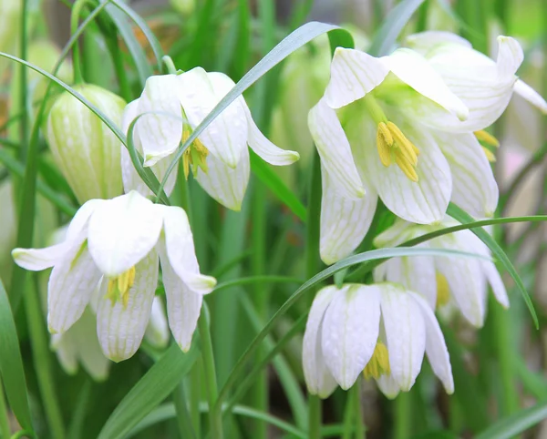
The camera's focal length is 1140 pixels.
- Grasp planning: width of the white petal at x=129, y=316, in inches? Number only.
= 0.5
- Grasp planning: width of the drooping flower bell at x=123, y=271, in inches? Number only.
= 1.9
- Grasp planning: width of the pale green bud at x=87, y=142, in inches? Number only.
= 0.7
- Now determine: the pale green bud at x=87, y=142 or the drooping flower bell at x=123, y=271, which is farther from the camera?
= pale green bud
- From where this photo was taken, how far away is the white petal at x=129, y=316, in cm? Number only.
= 27.5
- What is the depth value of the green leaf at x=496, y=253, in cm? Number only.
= 27.9
